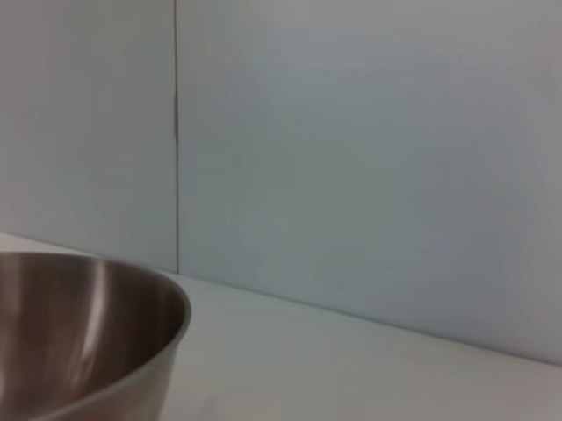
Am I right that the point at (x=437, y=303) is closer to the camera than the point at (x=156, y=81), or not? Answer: Yes.
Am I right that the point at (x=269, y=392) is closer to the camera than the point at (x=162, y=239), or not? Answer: Yes.
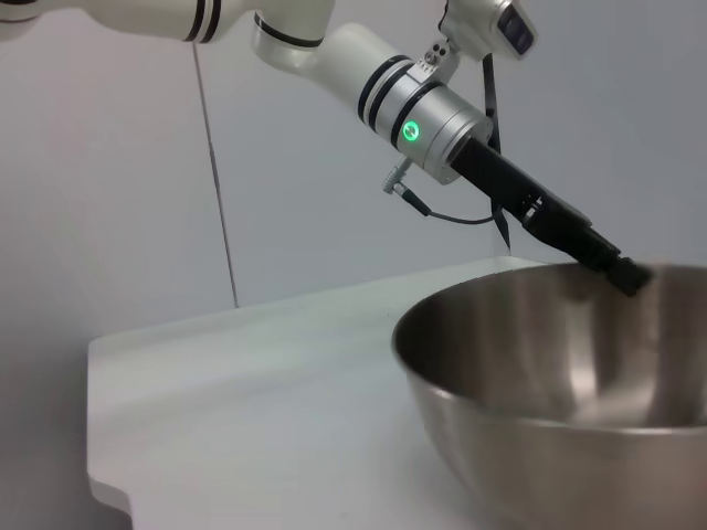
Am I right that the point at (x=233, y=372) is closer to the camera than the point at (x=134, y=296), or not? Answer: Yes.
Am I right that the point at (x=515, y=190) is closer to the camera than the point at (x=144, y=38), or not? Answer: Yes.
